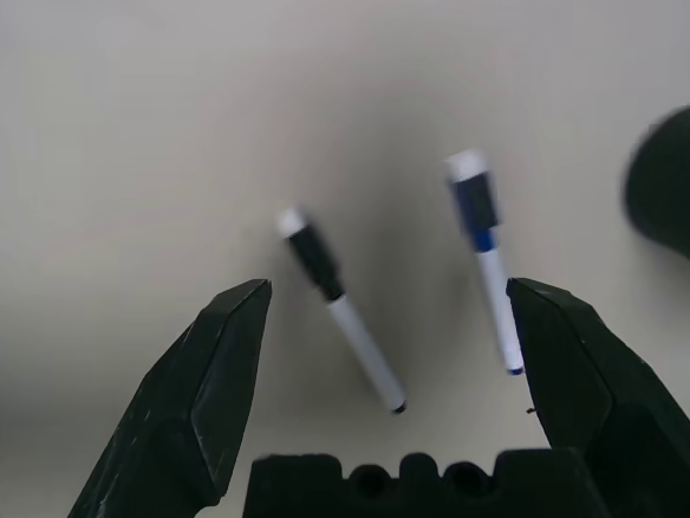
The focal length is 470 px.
Query: How far does the spot at 215,186 lie from the point of view of this shot?
Result: 16.9 centimeters
Query: I need to know: is the spot at 450,0 nearer the camera than the spot at 633,71 is?
Result: yes
Query: I want to know how far the spot at 514,419 is from the camera.
Result: 24.8 centimeters
Query: Could you check which is nearer to the camera, the spot at 299,36 or the spot at 366,302?
Result: the spot at 299,36
Query: I'm wondering how far the spot at 299,36 is from the spot at 366,302.
Result: 10.7 centimeters
Query: From where this photo was taken, how far away is the spot at 177,212?
Result: 16.9 centimeters
Query: What's the length of the vector from the spot at 215,186 to the spot at 177,212?
Result: 1.7 centimeters
